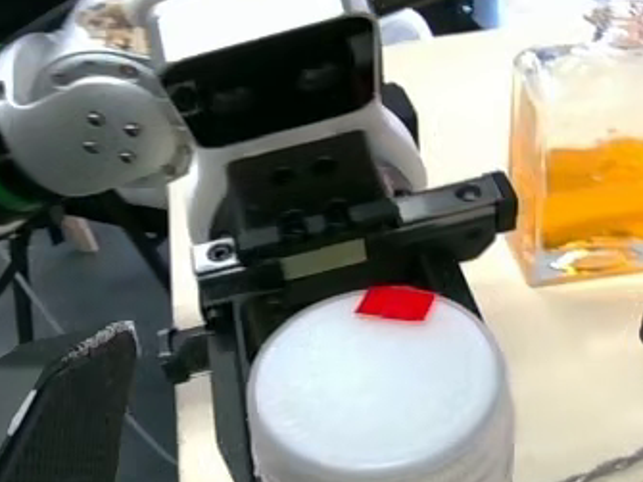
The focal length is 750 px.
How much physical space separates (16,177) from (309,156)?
5.58 inches

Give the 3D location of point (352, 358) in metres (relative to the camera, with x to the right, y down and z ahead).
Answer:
(0.004, 0.016, 0.102)

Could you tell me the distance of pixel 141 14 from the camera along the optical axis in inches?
5.47

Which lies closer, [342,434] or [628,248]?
[342,434]

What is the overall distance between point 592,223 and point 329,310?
319mm

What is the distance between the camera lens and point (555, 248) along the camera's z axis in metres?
0.403

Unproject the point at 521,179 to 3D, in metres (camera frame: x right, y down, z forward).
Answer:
(0.106, -0.032, 0.404)

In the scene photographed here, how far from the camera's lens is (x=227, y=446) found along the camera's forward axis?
0.518ft

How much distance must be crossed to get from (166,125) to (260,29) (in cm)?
12.2

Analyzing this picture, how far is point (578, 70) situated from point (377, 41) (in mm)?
264

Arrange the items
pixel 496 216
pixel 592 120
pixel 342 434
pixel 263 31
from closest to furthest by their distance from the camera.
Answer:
pixel 342 434, pixel 263 31, pixel 496 216, pixel 592 120

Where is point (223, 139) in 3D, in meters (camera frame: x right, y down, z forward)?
(-0.021, -0.022, 0.164)

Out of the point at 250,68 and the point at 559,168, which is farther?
the point at 559,168

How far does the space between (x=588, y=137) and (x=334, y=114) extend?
0.799 feet

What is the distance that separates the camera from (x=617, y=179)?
38.2 centimetres

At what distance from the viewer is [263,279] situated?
0.557 ft

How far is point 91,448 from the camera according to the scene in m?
0.082

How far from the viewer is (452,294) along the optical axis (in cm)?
17.0

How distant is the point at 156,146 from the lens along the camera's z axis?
254 millimetres

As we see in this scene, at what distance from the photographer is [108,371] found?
0.289 ft

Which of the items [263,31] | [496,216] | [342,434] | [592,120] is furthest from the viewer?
[592,120]
